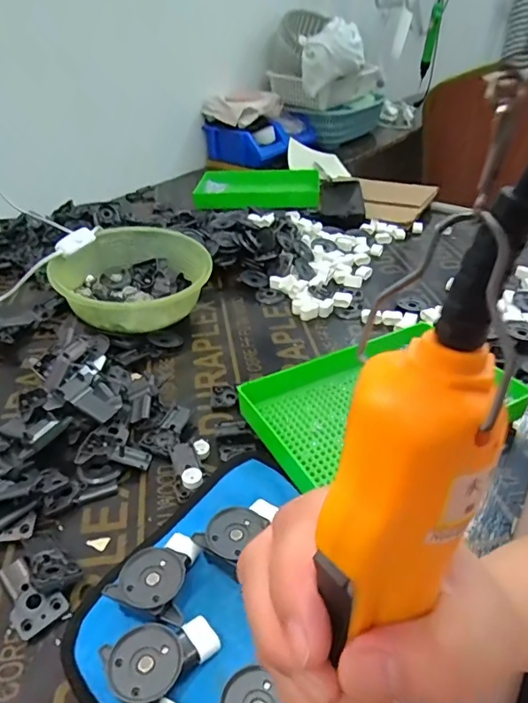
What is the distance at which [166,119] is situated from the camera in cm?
141.1

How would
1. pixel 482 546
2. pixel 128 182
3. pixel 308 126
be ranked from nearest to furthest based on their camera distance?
pixel 482 546 → pixel 308 126 → pixel 128 182

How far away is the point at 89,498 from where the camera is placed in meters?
0.419

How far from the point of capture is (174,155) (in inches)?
55.28

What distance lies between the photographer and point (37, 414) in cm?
46.5

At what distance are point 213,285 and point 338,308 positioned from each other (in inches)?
7.74

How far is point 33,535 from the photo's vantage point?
38.8 centimetres

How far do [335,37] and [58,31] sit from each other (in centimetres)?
81.5

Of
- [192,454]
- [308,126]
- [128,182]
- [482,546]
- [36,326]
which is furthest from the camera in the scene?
[128,182]

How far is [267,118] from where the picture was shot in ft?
4.011

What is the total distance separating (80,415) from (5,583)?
0.158 metres

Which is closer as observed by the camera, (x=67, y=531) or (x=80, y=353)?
(x=67, y=531)

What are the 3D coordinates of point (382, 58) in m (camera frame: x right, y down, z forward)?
(0.427, -1.058, 1.799)

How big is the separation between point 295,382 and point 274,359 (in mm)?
81

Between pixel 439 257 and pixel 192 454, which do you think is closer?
pixel 192 454

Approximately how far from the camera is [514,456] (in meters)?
0.461

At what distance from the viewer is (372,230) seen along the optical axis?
87.0cm

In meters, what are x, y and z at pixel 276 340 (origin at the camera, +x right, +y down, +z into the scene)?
(0.016, -0.014, 0.615)

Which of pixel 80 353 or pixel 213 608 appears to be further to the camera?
pixel 80 353

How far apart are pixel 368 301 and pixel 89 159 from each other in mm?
1209

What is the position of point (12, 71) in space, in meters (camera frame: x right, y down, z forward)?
(-0.736, -0.822, 1.459)

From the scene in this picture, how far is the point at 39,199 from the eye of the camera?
1579mm

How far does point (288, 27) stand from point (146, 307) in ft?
3.305
